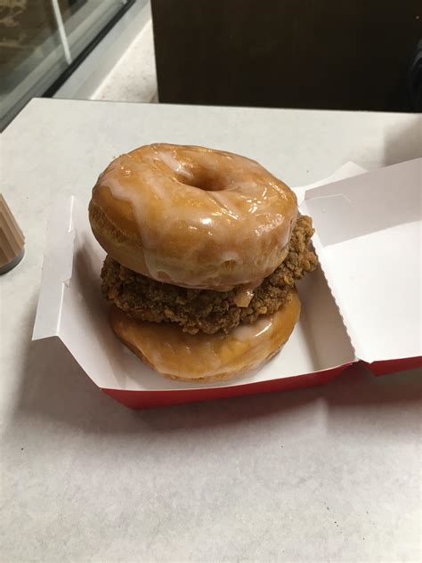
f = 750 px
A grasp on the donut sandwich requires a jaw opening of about 0.104 metres.
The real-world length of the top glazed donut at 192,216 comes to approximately 0.093 metres.
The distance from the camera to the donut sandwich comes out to 0.337 metres.
